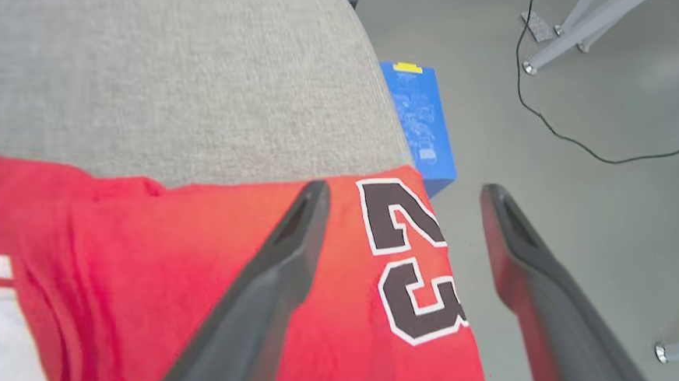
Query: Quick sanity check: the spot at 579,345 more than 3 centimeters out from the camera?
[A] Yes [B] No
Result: A
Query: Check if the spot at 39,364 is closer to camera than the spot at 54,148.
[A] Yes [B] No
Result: A
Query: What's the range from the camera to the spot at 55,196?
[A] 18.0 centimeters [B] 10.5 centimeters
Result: A
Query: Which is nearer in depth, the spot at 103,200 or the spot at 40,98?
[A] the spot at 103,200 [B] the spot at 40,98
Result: A
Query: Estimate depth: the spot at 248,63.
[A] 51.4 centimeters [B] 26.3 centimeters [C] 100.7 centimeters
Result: B
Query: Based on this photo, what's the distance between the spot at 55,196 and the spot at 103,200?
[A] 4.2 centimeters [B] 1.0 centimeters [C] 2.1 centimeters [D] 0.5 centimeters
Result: C
